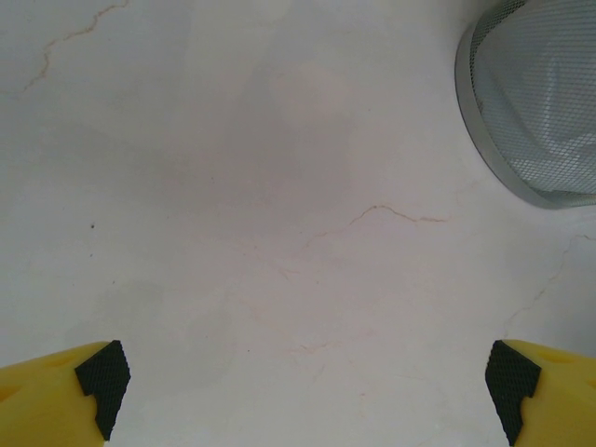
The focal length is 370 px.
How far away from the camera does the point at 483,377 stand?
280 mm

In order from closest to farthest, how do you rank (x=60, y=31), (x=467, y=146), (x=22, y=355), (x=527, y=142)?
(x=22, y=355)
(x=60, y=31)
(x=527, y=142)
(x=467, y=146)

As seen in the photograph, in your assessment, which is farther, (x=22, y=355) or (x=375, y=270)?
(x=375, y=270)

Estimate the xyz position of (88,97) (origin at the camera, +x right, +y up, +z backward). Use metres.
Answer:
(-0.119, 0.071, -0.205)

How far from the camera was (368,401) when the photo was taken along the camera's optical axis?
23.8 centimetres

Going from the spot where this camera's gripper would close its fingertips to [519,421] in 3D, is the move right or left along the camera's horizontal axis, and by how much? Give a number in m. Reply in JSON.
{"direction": "right", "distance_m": 0.048}

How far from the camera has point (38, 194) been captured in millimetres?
186

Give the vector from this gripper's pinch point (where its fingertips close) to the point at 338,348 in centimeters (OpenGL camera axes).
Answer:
(2.4, -4.7, -14.3)

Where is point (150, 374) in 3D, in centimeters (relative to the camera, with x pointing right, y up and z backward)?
(-7.8, -8.0, -19.1)

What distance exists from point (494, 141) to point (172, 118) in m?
0.26

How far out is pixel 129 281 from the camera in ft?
0.64

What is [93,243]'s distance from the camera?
0.631 feet

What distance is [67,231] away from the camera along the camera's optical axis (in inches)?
7.43

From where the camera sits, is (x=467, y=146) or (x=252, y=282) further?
(x=467, y=146)

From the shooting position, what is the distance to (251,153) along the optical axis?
23.8 centimetres

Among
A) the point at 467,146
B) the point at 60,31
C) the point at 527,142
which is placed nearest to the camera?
the point at 60,31

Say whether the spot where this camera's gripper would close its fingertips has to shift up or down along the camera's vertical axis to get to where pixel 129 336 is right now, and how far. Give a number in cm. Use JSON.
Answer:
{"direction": "down", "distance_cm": 2.5}

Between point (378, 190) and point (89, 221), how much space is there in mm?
190

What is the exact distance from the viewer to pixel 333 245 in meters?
0.25

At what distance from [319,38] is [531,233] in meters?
0.26

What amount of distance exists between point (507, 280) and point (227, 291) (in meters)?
0.24

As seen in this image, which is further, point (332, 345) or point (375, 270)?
point (375, 270)

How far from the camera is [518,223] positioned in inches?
13.00

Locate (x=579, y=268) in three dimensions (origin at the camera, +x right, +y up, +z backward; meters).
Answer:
(0.275, -0.045, -0.355)

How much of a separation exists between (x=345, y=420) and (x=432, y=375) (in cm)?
7.6

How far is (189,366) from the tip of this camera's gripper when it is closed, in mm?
130

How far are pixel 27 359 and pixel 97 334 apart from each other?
0.03 metres
